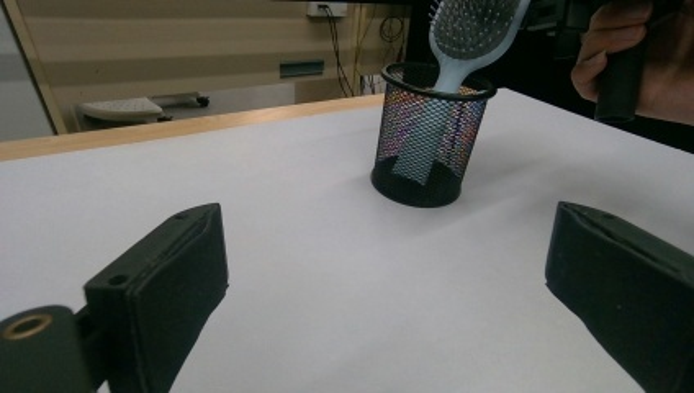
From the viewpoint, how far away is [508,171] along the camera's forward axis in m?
0.37

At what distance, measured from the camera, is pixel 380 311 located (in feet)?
0.67

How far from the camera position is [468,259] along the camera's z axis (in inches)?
9.79

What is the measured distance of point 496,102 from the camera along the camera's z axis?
1.866 feet

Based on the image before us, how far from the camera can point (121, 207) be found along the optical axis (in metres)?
0.27

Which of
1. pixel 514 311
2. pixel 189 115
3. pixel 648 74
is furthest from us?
pixel 189 115

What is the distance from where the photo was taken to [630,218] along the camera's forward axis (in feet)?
1.02

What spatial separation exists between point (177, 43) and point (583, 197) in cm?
132.7

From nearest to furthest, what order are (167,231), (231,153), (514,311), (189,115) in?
(167,231) < (514,311) < (231,153) < (189,115)

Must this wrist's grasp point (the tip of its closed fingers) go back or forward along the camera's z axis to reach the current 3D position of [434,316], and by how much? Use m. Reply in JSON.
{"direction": "forward", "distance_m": 0.091}

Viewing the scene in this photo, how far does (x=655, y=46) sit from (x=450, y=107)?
0.17 m

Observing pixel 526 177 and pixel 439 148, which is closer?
pixel 439 148

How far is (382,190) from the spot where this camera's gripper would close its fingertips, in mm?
199

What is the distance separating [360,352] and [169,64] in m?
1.37

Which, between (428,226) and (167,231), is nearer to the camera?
(167,231)

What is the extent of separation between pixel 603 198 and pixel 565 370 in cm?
22.1

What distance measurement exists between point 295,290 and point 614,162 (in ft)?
1.33

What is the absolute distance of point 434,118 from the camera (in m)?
0.26

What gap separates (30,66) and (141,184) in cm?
113.9

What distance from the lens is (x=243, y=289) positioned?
8.26 inches

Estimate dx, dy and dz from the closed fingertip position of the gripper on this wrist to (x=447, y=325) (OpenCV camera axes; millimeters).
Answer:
(47, 65, 87)

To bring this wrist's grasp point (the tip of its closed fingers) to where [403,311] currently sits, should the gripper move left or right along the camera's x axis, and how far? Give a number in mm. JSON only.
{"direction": "right", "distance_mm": 23}

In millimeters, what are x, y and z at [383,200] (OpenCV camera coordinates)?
(31, 3, 303)

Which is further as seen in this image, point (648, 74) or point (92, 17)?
point (92, 17)

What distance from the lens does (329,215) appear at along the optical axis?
27.9 cm

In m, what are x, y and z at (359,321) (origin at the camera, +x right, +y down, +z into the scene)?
(0.006, 0.069, 0.198)

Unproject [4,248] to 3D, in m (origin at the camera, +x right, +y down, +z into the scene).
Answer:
(-0.215, 0.032, 0.221)
